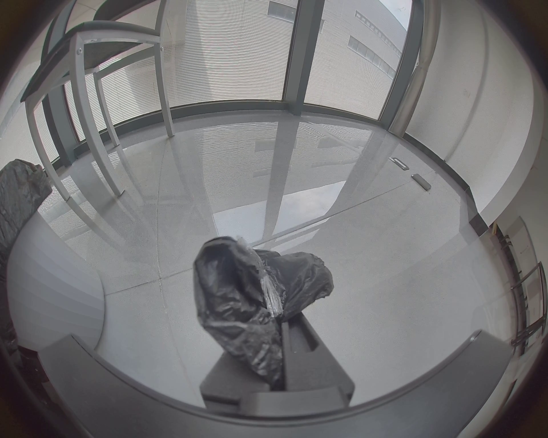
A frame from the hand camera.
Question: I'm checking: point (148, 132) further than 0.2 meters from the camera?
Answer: Yes

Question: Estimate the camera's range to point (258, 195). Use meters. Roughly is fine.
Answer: 0.33 meters

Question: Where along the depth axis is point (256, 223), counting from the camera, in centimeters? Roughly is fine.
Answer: 28 centimeters

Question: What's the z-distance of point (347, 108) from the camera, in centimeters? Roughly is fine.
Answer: 119 centimeters

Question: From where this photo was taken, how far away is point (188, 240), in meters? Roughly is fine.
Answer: 0.24 meters

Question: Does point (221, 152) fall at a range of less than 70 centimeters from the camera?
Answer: Yes

